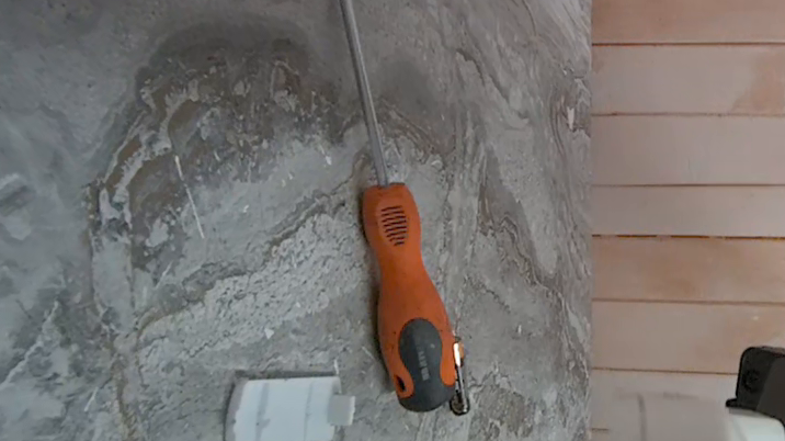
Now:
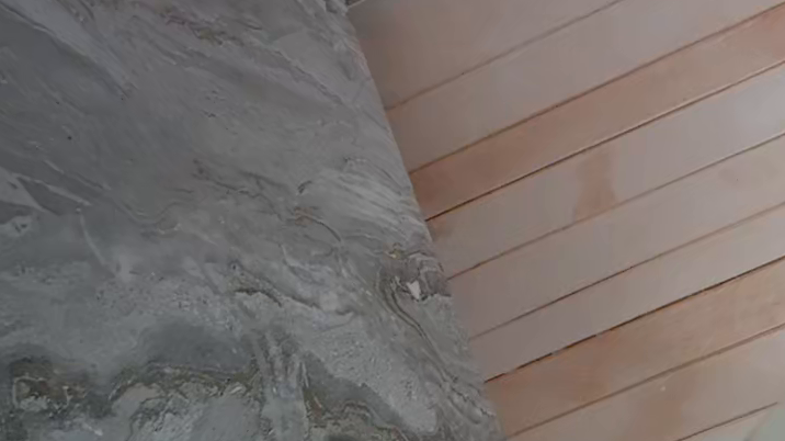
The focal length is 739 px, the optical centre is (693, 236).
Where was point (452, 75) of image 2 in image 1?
out of view
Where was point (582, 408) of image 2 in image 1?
[667, 302]
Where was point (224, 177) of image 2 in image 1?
out of view
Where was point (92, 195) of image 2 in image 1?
out of view
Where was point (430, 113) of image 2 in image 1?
out of view
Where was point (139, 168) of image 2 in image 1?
out of view
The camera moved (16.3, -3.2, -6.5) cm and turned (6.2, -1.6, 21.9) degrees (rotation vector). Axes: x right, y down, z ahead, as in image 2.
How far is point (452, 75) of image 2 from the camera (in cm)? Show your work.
Same point in image 1: out of view, so can't triangulate
Estimated depth: about 83.2 cm
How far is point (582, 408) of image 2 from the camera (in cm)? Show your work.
Same point in image 1: (667, 302)
Lens distortion: small, but non-square pixels can throw off triangulation
Estimated depth: about 84.5 cm
